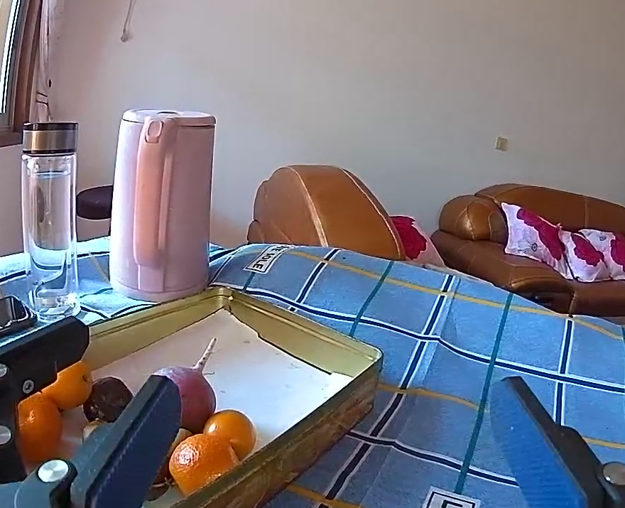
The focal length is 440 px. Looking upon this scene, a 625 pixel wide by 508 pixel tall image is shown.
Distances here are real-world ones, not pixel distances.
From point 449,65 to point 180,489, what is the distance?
2.862 metres

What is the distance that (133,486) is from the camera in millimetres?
82

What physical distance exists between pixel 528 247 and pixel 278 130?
1.598m

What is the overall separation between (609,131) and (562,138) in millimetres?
560

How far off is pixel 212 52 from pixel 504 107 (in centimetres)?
195.1

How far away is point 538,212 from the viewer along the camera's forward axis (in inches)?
102.72

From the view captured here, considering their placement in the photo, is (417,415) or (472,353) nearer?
(417,415)

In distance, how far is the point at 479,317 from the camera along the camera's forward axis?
0.458 metres

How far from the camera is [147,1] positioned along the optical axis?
2.121 meters

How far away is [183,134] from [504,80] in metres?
2.820

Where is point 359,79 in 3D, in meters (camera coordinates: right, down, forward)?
(0.278, -1.056, 2.491)

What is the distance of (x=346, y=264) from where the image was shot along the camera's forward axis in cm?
55.0

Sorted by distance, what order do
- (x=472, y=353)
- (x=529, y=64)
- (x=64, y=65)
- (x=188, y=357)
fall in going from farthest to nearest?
(x=529, y=64) → (x=64, y=65) → (x=472, y=353) → (x=188, y=357)

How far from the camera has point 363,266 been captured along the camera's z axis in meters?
0.544

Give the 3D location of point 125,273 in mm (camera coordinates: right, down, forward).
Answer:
(-234, 23, 510)

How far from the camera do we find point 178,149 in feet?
1.527

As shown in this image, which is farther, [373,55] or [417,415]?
[373,55]

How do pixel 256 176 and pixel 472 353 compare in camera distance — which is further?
pixel 256 176

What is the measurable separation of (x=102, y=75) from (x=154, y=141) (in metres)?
2.301

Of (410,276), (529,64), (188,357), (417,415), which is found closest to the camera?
(417,415)

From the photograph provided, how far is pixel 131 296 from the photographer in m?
0.510

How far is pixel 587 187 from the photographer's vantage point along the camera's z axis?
2946mm

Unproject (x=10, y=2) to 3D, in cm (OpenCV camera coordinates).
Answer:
(-155.5, -127.8, 154.3)
